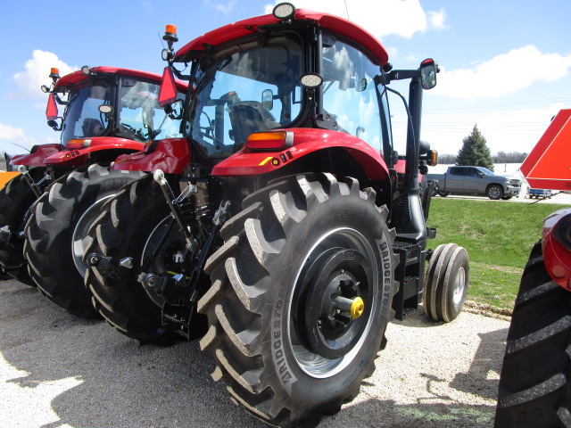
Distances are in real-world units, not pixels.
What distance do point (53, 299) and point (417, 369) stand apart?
11.2 ft

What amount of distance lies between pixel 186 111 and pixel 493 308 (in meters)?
3.85

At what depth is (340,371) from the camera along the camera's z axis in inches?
98.3

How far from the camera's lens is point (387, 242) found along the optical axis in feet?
9.20

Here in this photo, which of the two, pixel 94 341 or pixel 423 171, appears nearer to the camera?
pixel 94 341

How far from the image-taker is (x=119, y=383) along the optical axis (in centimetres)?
291

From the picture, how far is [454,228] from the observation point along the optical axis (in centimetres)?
1093

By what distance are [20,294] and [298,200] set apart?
15.5ft

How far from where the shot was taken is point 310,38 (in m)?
2.70

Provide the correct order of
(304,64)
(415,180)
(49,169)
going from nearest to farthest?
(304,64)
(415,180)
(49,169)

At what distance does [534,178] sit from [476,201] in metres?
14.9

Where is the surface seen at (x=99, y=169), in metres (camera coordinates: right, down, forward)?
(-1.93, -0.46, 4.20)

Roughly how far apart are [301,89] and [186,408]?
222cm

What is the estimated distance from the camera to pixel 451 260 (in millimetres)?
4117

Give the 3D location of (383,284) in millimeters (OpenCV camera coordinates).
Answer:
(678, 492, 2803)

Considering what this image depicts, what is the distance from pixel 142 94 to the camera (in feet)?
18.1

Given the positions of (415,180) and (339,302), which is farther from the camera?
(415,180)

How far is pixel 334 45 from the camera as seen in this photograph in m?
2.86

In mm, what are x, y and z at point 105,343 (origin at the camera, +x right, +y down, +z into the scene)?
(-1614, 1166, 3629)

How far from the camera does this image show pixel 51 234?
3859 millimetres

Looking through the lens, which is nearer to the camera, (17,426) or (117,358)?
(17,426)

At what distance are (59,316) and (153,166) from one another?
240 cm

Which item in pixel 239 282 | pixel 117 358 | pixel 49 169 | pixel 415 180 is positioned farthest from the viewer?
pixel 49 169
